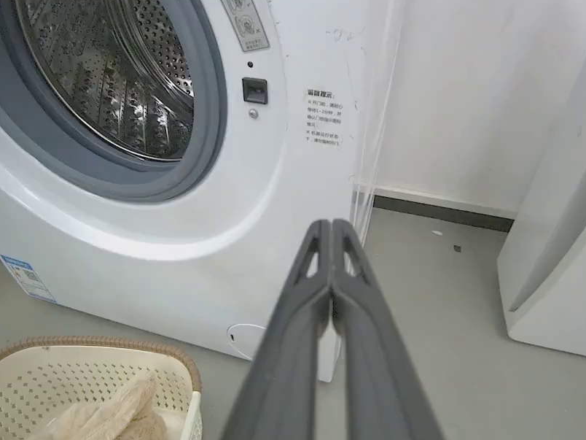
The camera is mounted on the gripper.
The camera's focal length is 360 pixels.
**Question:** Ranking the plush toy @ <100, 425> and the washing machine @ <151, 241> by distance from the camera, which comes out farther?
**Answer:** washing machine

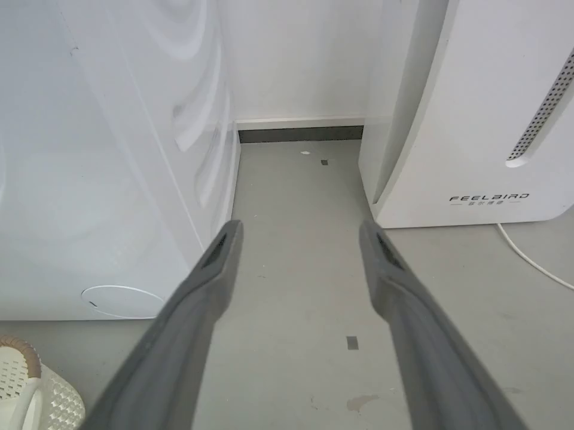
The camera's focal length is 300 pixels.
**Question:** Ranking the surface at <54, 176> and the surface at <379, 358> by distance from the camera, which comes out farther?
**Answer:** surface at <379, 358>

